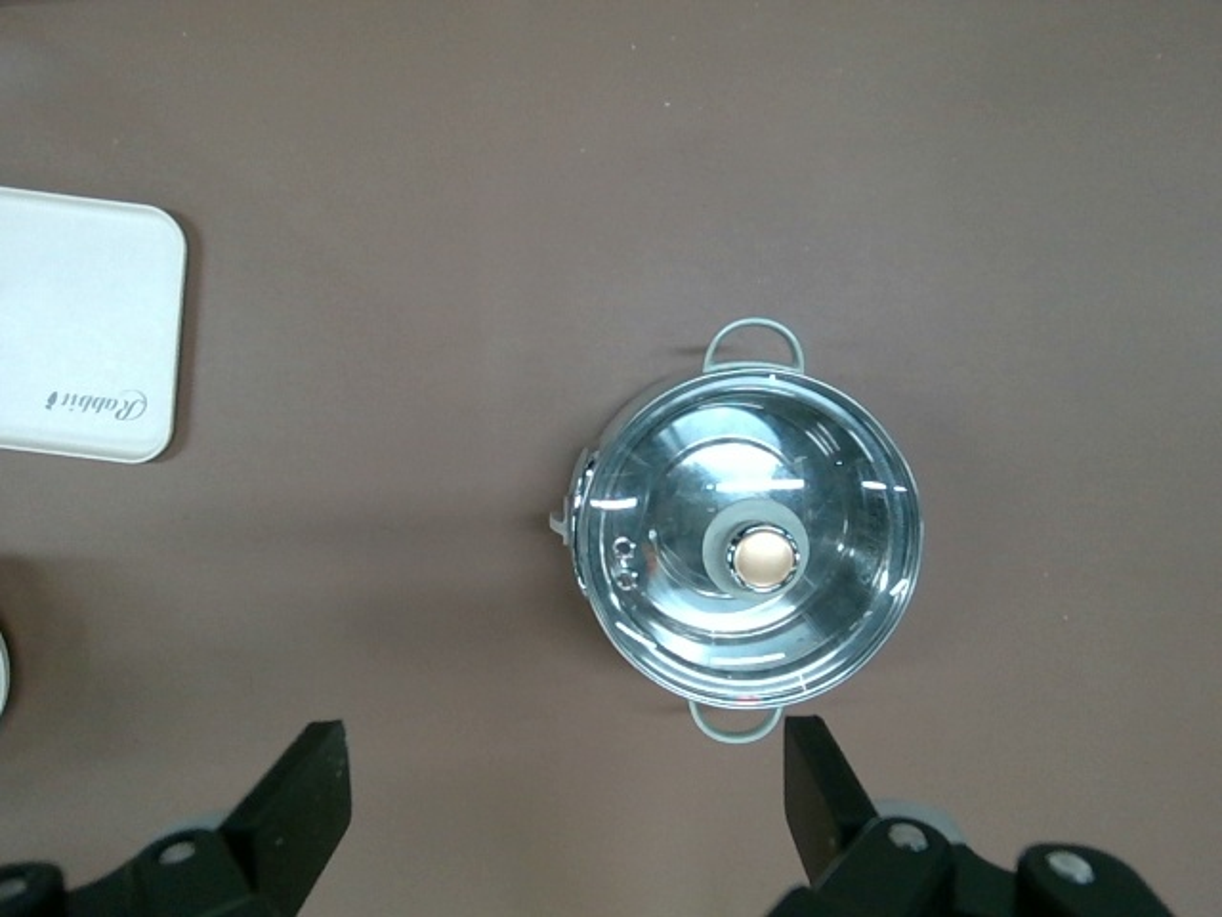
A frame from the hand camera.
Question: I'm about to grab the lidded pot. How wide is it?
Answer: Roughly 24.1 cm.

